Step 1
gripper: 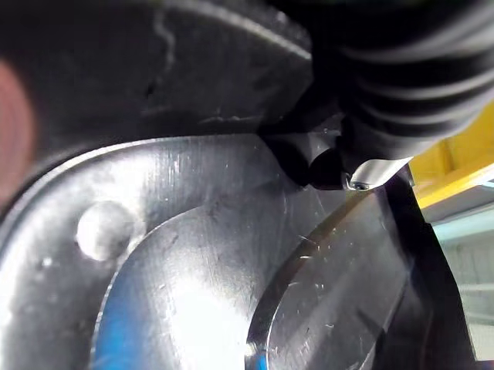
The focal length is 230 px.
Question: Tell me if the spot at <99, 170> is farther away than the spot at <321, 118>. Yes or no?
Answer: no

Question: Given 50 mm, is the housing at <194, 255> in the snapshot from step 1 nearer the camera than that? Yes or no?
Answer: no

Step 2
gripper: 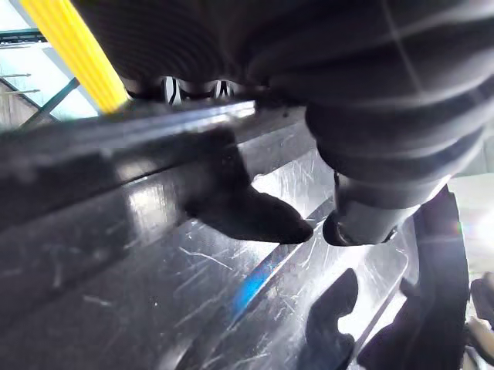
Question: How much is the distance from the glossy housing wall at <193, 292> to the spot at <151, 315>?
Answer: about 17 mm

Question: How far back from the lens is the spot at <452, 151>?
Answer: about 58 mm

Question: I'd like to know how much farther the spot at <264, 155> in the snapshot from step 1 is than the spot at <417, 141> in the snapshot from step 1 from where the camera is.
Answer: about 30 mm

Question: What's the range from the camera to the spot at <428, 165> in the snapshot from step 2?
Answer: about 59 mm

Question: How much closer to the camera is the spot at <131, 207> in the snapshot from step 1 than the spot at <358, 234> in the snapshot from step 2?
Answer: 20 mm

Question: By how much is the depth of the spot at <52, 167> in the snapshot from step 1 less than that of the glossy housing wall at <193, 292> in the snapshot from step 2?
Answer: 33 mm

